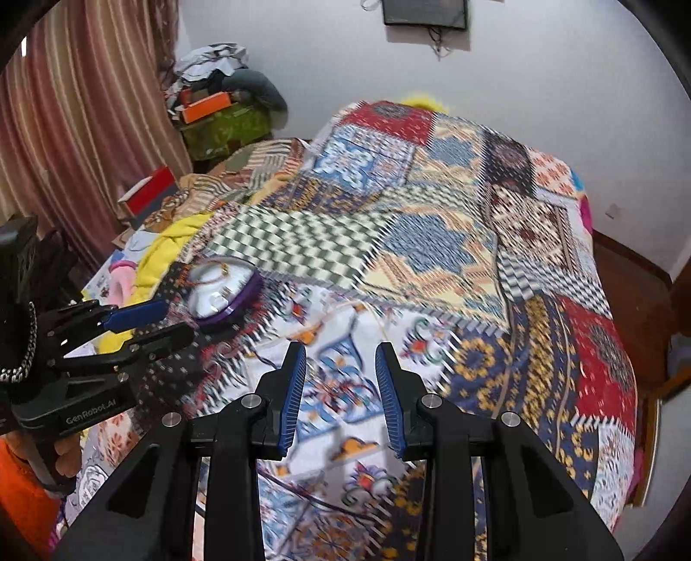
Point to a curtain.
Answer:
[87, 130]

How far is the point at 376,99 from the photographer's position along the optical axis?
3.933 ft

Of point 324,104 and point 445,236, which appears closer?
point 445,236

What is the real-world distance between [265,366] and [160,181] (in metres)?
1.152

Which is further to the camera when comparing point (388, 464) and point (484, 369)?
point (484, 369)

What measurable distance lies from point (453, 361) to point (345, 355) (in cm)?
10.6

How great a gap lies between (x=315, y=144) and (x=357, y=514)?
715mm

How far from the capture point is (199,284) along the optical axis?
1.004 ft

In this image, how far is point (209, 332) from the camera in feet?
0.961

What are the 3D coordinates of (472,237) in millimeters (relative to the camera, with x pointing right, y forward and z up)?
(206, 365, 74)

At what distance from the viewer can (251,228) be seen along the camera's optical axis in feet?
1.237

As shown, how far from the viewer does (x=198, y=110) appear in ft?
3.613

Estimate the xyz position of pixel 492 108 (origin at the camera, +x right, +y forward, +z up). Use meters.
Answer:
(0.774, 0.936, 0.881)

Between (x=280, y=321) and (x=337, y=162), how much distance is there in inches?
15.72

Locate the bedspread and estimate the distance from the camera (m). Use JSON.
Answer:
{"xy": [432, 259], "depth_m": 0.319}

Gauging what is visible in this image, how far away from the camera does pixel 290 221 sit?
388mm

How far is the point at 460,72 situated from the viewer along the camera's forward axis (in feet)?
2.864

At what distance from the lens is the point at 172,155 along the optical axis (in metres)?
1.379

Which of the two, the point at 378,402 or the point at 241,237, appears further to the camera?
the point at 241,237
